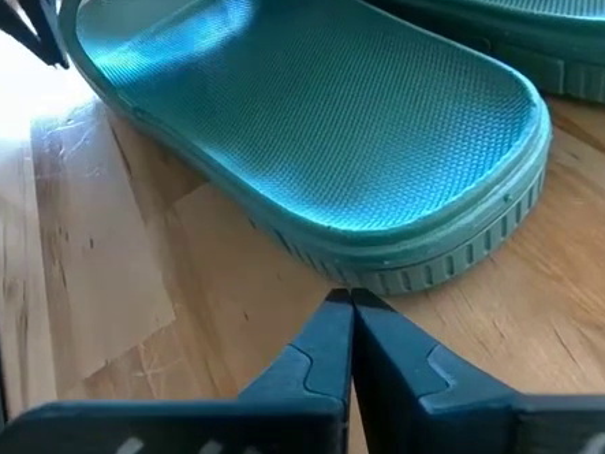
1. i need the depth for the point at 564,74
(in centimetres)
Depth: 13.8 cm.
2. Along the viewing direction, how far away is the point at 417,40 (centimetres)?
It's 15.2 cm away.
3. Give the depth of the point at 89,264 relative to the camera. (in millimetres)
About 170 mm.
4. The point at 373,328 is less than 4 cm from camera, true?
No
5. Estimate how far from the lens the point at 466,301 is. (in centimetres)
Close to 11.6 cm.
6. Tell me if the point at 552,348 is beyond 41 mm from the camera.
Yes
